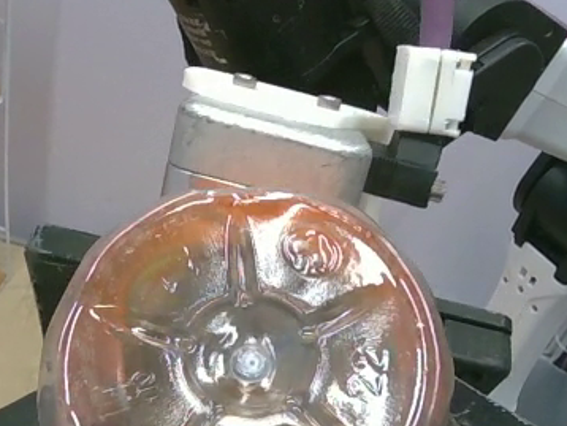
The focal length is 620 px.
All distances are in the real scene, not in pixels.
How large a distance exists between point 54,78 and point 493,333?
0.70 meters

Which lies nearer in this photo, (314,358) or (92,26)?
(314,358)

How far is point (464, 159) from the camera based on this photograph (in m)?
0.79

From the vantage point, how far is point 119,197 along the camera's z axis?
0.84 m

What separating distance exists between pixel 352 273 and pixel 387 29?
0.525ft

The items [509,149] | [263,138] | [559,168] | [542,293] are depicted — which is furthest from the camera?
[509,149]

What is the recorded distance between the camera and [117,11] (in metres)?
0.71

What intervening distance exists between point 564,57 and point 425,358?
277 mm

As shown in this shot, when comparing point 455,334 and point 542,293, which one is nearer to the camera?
point 455,334

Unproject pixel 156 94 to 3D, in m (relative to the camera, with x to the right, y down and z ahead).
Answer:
(-0.154, -0.144, 0.763)

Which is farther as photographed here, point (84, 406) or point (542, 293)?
point (542, 293)

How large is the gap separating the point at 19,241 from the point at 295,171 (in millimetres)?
826

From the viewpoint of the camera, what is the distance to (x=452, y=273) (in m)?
0.89

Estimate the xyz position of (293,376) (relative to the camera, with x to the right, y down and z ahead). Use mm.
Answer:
(1, 22, 83)

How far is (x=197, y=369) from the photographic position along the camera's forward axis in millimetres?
83

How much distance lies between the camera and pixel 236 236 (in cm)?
9.3

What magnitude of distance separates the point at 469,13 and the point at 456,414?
0.632ft

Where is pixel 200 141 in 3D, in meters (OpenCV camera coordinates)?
(-0.017, -0.014, 0.126)

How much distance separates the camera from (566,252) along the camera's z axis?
0.46m

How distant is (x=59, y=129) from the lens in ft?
2.61

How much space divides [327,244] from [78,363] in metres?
0.04

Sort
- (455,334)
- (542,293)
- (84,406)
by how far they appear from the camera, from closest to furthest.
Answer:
(84,406)
(455,334)
(542,293)

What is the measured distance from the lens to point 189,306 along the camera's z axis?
8.8 centimetres
